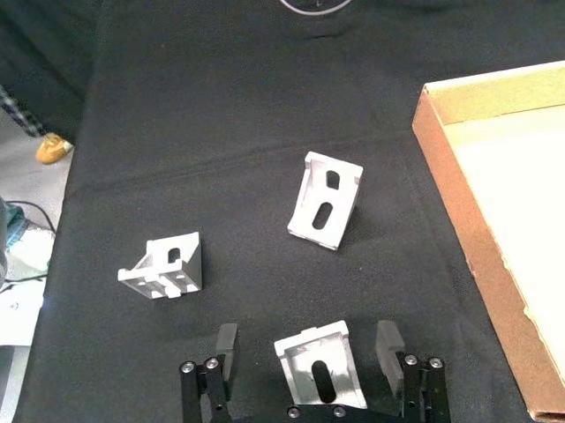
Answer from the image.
Q1. In this picture, how far from the camera is the bracket at (169,269)? Answer in centimetres.
A1. Estimated at 18.8 centimeters.

Q2. Edge to edge, how wide is the bracket at (169,269)? Answer in centimetres.
A2. About 4.9 centimeters.

Q3. How far is the box from me, looking through this camera? Answer in centimetres.
A3. Its depth is about 25.8 centimeters.

